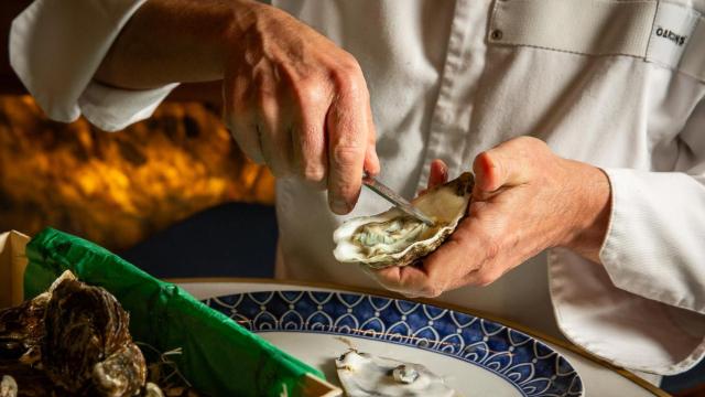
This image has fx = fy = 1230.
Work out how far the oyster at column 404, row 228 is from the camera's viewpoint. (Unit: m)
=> 0.841 meters
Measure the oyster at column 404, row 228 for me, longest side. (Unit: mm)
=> 99 millimeters
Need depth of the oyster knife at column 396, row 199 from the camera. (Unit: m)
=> 0.812 meters
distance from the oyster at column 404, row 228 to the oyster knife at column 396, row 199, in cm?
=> 3.6 centimeters
